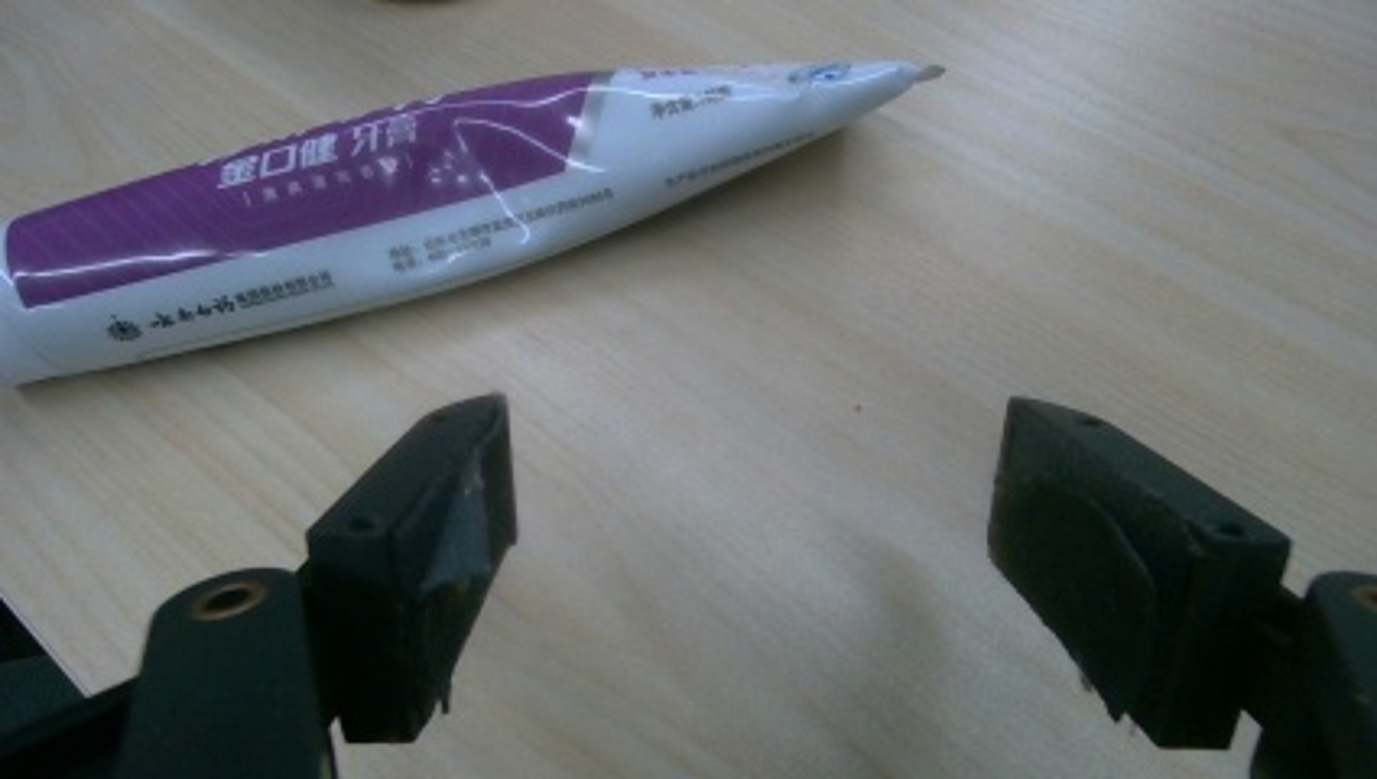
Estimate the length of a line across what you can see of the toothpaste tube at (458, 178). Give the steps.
Real size ≈ 3.6 cm
Edges: (437, 98), (484, 277)
Size in the image = √((484 − 437)² + (277 − 98)²) = 185 px
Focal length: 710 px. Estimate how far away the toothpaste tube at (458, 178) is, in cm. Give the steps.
Depth = focal length × real size ÷ size in the image = 710 × 3.6 ÷ 185 = 13.8 cm
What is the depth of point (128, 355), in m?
0.13
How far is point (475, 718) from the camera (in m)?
0.12
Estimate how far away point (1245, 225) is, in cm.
16.2
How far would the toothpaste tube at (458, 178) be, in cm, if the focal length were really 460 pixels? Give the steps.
Depth = focal length × real size ÷ size in the image = 460 × 3.6 ÷ 185 = 9.0 cm
